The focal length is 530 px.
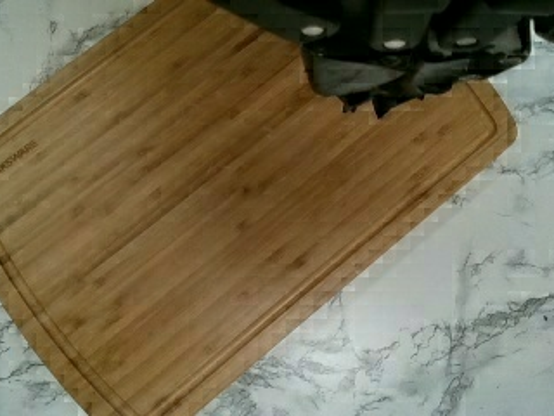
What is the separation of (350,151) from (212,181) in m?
0.115

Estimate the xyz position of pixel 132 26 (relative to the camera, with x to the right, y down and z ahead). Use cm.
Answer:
(-12.6, -15.8, 46.5)

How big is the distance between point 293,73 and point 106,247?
0.210 m

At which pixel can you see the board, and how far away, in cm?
[182,226], 42.7 cm

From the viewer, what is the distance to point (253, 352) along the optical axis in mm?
410

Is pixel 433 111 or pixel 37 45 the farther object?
pixel 37 45

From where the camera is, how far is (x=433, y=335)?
0.420 meters

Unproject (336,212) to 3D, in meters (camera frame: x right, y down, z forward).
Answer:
(0.048, 0.003, 0.425)

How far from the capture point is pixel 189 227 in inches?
16.79

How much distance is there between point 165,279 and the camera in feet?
1.375

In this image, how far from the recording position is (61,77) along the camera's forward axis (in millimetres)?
462

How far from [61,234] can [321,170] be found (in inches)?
8.49

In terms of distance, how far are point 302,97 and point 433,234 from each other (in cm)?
15.6

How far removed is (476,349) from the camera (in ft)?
1.372

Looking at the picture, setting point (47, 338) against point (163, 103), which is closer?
point (47, 338)

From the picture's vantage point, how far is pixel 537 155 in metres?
0.448

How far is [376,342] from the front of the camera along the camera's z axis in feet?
1.377
